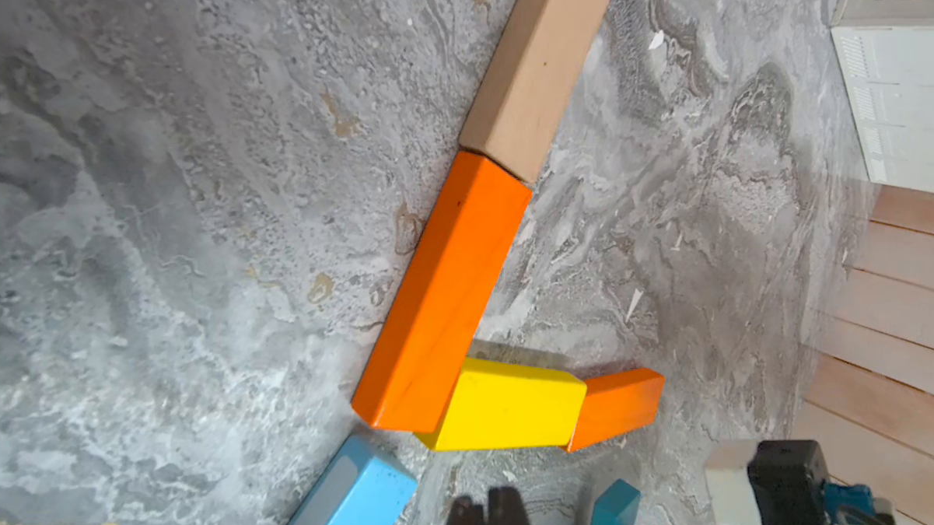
Q1. how far is the orange body block @ <476, 218> from the yellow body block @ <517, 407> in real life
Use inches. Use a full sentence.
A1. The distance separating the yellow body block @ <517, 407> and the orange body block @ <476, 218> is roughly 3.3 in.

Q2. I need the width of the orange body block @ <476, 218>. Use inches. Use a full sentence.
A2. For the orange body block @ <476, 218>, the width is 1.2 in.

Q3. Which is nearer in depth, the yellow body block @ <517, 407> or the orange body block @ <476, 218>? Use a full sentence.
A3. Of the orange body block @ <476, 218> and the yellow body block @ <517, 407>, the one nearer the lens is the orange body block.

